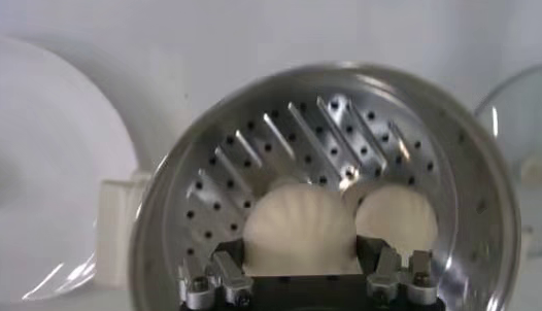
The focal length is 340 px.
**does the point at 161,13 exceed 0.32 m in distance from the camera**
Yes

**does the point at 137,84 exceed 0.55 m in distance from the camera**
No

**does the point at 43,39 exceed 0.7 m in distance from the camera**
No

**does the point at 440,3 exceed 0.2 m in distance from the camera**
Yes

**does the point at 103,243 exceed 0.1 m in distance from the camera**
Yes

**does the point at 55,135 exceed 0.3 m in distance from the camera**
Yes

